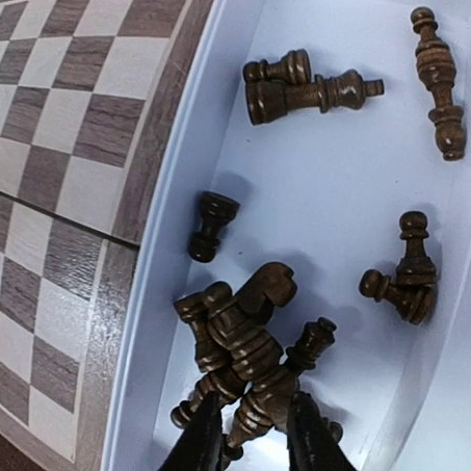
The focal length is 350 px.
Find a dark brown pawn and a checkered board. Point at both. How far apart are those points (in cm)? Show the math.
Dark brown pawn: at (217, 209), depth ≈ 13.4 cm
Checkered board: at (37, 89), depth ≈ 15.2 cm
Gap in the image plane ≈ 11.6 cm
Depth gap = 15.2 - 13.4 = 1.8 cm
Total distance = √(gap in the image plane² + depth gap²) = √(11.6² + 1.8²) = 11.7 cm
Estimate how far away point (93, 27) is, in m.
0.15
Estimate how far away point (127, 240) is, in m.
0.13
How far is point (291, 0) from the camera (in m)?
0.15
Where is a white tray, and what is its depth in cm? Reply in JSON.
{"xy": [450, 393], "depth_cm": 12.0}
